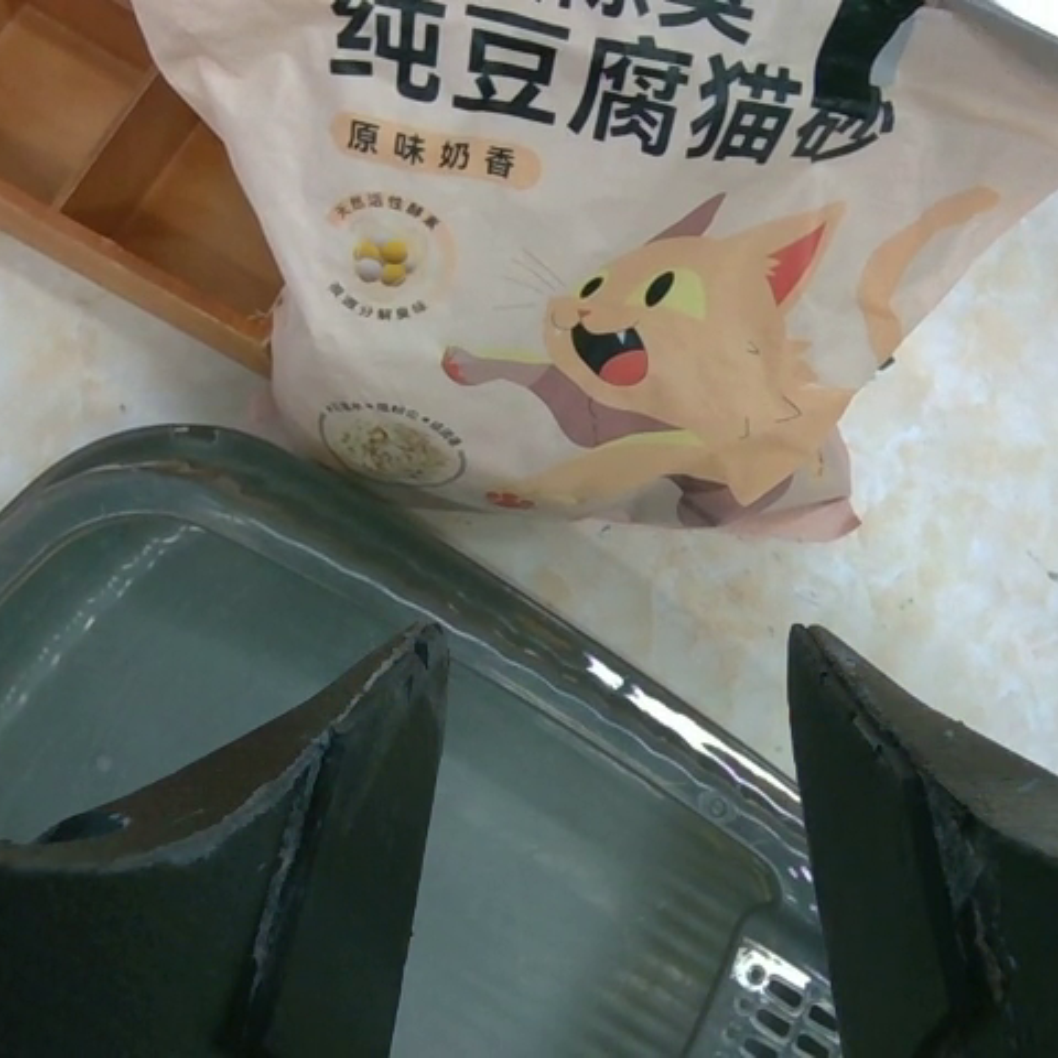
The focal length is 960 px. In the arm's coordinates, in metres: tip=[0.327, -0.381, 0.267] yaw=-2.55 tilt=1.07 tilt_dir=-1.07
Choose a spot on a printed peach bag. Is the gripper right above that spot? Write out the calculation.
Printed peach bag: pixel (629, 210)
Going straight down, the gripper lands at: (538, 687)
Error right in the picture ≈ 0.014 m
Error up in the picture ≈ 0.112 m
Picture right, in the arm's axes = (cos(yaw), sin(yaw)) = (cos(-2.55), sin(-2.55)) = (-0.830, -0.558)
Picture up, in the arm's axes = (-sin(yaw), cos(yaw)) = (0.558, -0.830)
Move = error right × picture right + error up × picture up = 0.014 × (-0.830, -0.558) + 0.112 × (0.558, -0.830) = (0.051, -0.101) m
Target = tip + move = (0.327, -0.381) + (0.051, -0.101) = (0.378, -0.482) m
Length of the move = √(0.051² + (-0.101)²) = 0.113 m
Lined up (within 0.02 m)? 0.113 ≥ 0.02, so no
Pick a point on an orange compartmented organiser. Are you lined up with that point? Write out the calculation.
Orange compartmented organiser: pixel (5, 98)
Going straight down, the gripper lands at: (538, 687)
Error right in the picture ≈ -0.215 m
Error up in the picture ≈ 0.236 m
Picture right, in the arm's axes = (cos(yaw), sin(yaw)) = (cos(-2.55), sin(-2.55)) = (-0.830, -0.558)
Picture up, in the arm's axes = (-sin(yaw), cos(yaw)) = (0.558, -0.830)
Move = error right × picture right + error up × picture up = -0.215 × (-0.830, -0.558) + 0.236 × (0.558, -0.830) = (0.310, -0.076) m
Target = tip + move = (0.327, -0.381) + (0.310, -0.076) = (0.637, -0.457) m
Length of the move = √(0.310² + (-0.076)²) = 0.319 m
Lined up (within 0.02 m)? 0.319 ≥ 0.02, so no
